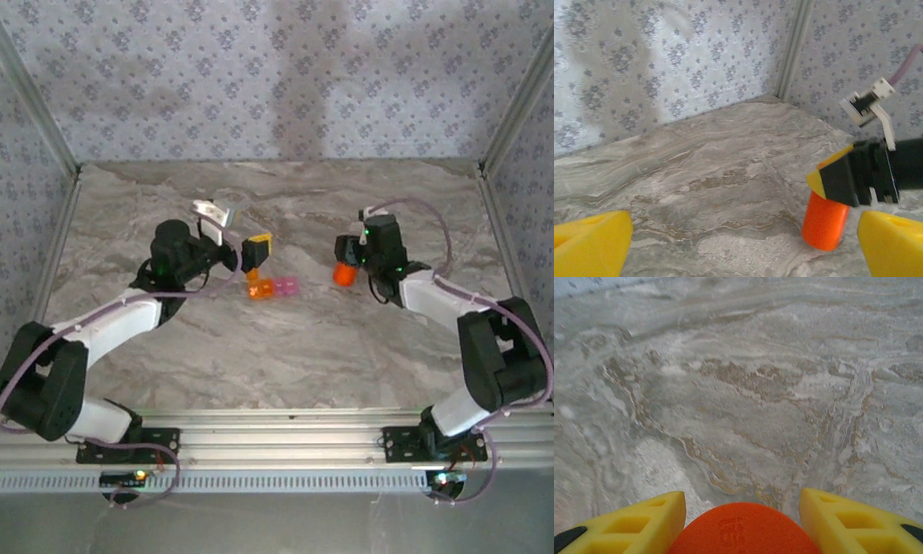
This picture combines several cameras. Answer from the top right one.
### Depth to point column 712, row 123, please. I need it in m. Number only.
0.590

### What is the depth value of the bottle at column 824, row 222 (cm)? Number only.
29.2

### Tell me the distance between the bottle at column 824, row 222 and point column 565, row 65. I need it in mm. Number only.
456

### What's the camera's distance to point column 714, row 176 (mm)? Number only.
434

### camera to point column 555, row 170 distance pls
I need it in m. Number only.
0.384

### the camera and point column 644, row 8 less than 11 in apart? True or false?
false

